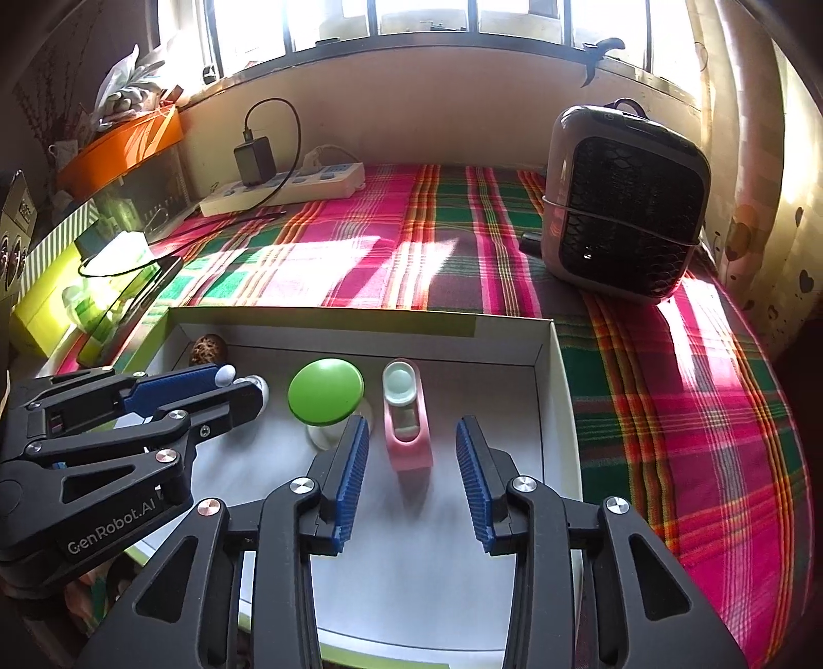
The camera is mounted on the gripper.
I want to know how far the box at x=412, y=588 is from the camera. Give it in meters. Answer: 0.098 meters
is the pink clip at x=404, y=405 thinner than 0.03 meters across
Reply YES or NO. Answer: YES
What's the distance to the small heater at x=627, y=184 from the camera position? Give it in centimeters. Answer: 13.9 centimeters
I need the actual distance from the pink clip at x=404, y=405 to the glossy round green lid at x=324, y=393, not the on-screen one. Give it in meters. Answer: 0.034 meters
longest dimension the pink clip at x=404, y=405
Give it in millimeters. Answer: 50 millimeters
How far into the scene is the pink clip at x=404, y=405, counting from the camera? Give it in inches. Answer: 5.2 inches
